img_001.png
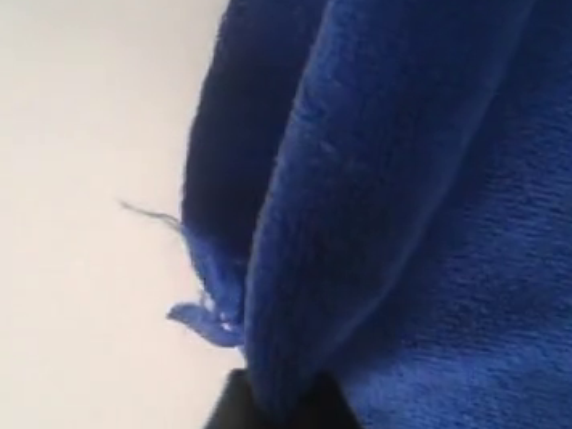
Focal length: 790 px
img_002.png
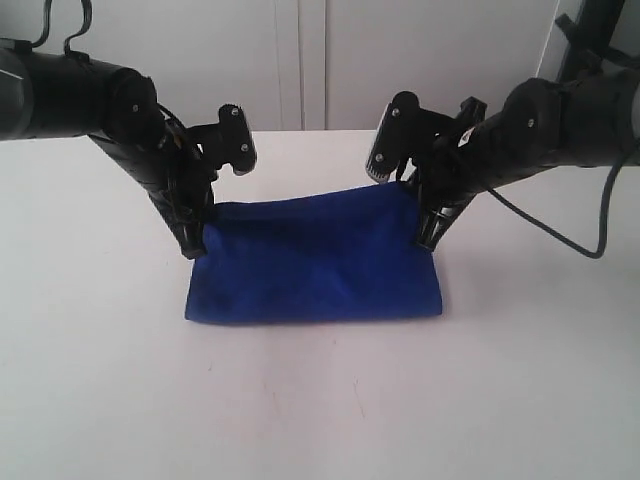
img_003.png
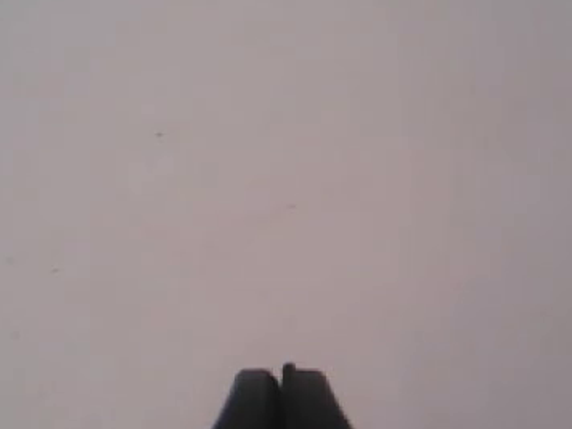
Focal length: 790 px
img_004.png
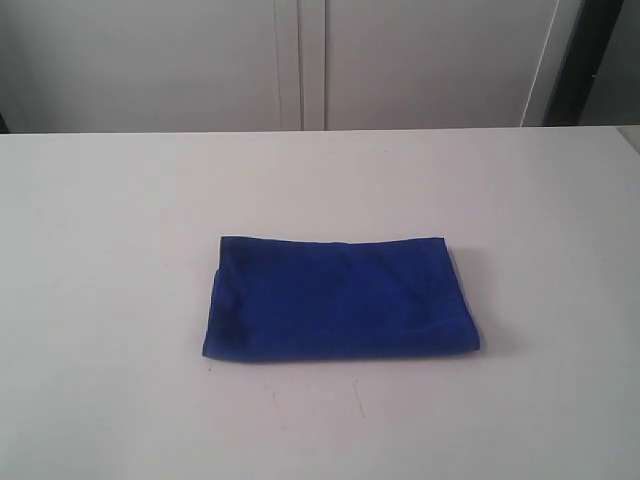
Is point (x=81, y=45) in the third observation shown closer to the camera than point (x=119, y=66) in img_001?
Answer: No
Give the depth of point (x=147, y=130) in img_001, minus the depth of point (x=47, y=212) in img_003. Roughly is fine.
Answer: -3 inches
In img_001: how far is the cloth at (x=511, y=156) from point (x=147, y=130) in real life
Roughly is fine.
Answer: 4 inches
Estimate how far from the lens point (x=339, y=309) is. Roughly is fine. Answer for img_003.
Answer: 10 inches
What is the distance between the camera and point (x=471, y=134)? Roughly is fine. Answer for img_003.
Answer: 12 inches
